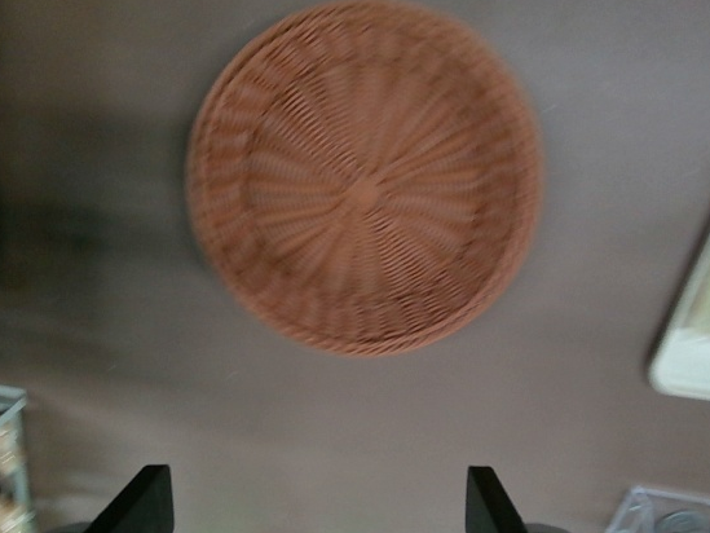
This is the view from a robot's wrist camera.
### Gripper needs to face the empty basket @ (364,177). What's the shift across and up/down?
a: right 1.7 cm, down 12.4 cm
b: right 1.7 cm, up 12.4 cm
b

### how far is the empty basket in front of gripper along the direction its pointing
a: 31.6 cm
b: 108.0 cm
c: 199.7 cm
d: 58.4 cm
a

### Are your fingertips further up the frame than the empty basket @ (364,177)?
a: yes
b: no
b

